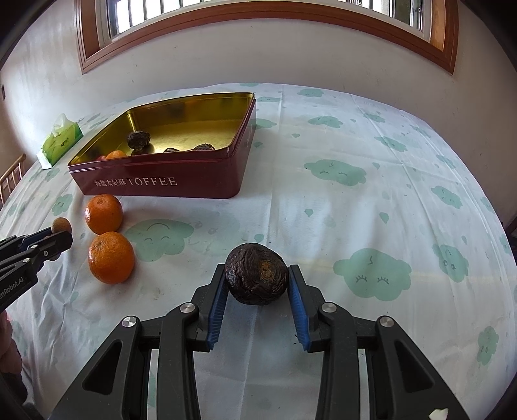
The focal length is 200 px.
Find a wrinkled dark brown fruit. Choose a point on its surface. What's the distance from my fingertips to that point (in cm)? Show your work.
Where the fingertips would meet: pixel (259, 274), depth: about 12.9 cm
Wrinkled dark brown fruit: pixel (257, 277), depth: about 10.2 cm
Forward = object depth - fingertip depth = 10.2 - 12.9 = -2.7 cm
Right of the fingertips: about -0.1 cm
Down from the fingertips: about -0.6 cm
Total distance = sqrt(forward^2 + right^2 + down^2) = sqrt((-2.7)^2 + (-0.1)^2 + (-0.6)^2) = 2.8 cm
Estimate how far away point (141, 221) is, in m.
0.167
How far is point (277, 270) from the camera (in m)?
0.108
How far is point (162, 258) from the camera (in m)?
0.143
